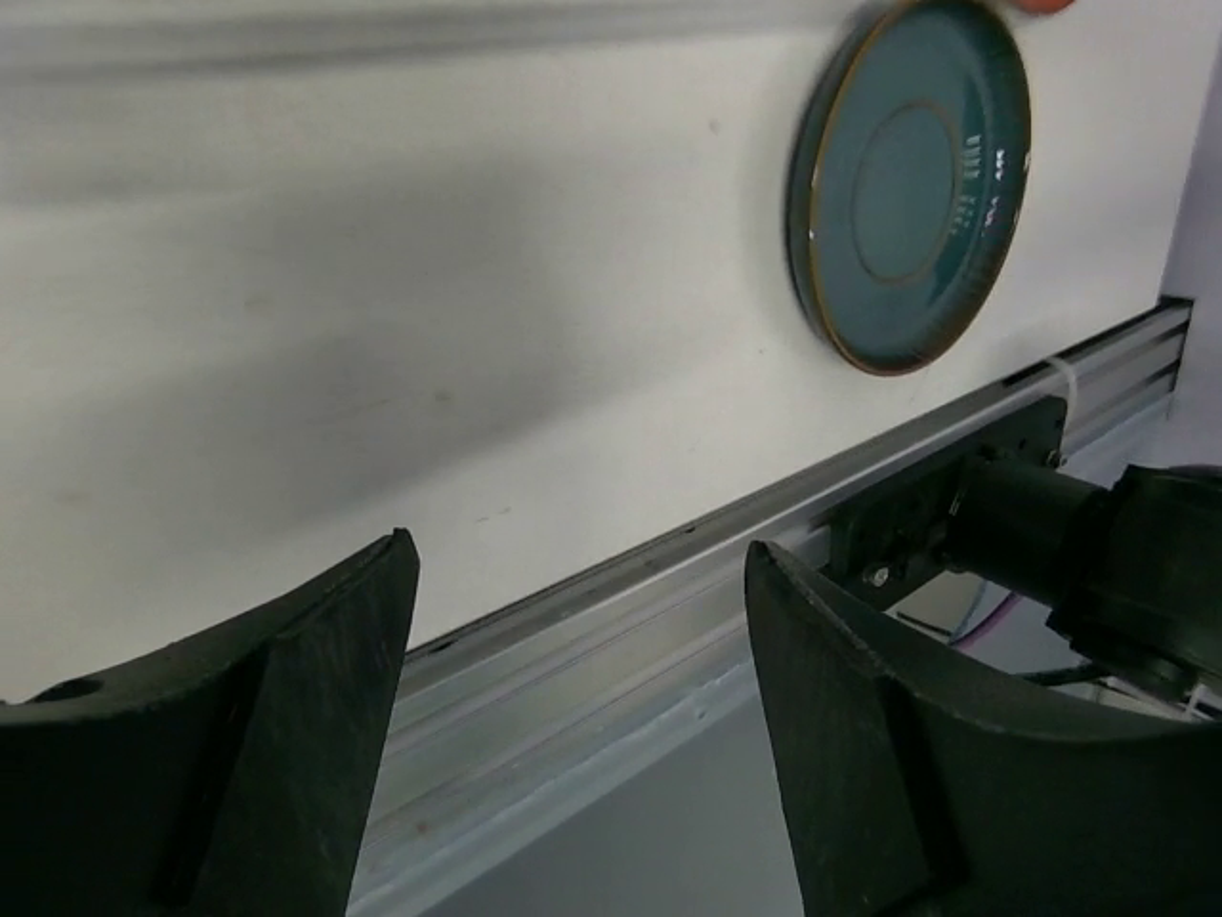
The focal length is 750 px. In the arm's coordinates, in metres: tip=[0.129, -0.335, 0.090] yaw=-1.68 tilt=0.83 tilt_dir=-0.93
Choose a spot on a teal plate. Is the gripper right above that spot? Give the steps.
Teal plate: pixel (913, 142)
Spot straight below the gripper: (413, 449)
Offset right in the picture ≈ 0.205 m
Offset up in the picture ≈ 0.086 m
Picture right, in the arm's axes = (cos(yaw), sin(yaw)) = (cos(-1.68), sin(-1.68)) = (-0.109, -0.994)
Picture up, in the arm's axes = (-sin(yaw), cos(yaw)) = (0.994, -0.109)
Move = offset right * picture right + offset up * picture up = 0.205 * (-0.109, -0.994) + 0.086 * (0.994, -0.109) = (0.063, -0.213) m
Goal = tip + move = (0.129, -0.335) + (0.063, -0.213) = (0.192, -0.548) m
Distance to move = sqrt(0.063^2 + (-0.213)^2) = 0.222 m
Lined up (within 0.02 m)? 0.222 >= 0.02, so no
